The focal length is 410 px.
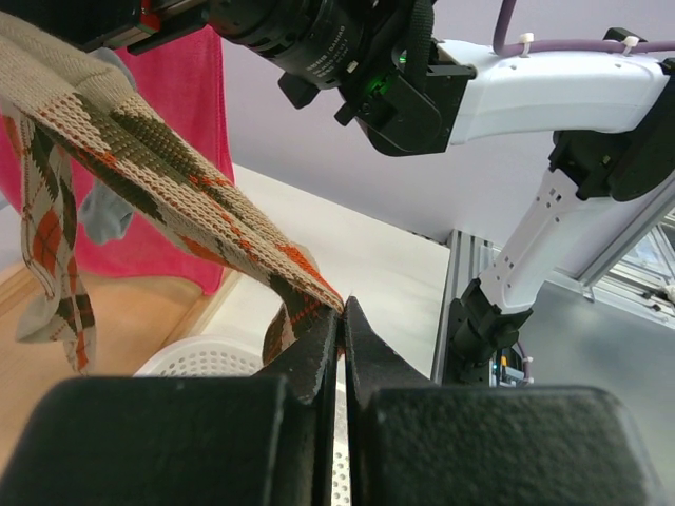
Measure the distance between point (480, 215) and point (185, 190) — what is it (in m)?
0.813

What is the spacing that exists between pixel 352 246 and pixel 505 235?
0.344 metres

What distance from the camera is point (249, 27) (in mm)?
191

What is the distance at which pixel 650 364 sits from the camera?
75.3 cm

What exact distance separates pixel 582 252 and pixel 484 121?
2.266 ft

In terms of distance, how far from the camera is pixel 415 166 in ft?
2.724

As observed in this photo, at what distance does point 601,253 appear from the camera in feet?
2.737

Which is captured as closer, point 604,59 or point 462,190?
point 604,59

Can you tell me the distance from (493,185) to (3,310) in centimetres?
80.8

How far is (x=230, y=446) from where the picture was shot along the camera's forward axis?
0.031m

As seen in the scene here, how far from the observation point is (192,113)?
0.415m

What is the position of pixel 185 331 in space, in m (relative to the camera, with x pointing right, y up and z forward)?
(-0.196, -0.095, 0.510)

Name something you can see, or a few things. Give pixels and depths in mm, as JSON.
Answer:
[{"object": "argyle sock", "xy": [211, 200], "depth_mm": 129}]

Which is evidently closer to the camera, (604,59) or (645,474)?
(645,474)

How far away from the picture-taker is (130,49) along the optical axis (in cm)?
17.2

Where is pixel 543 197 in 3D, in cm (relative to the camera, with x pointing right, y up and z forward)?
(21.8, 6.2, 44.8)

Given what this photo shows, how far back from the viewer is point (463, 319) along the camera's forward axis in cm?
68.2

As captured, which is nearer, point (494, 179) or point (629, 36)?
point (629, 36)
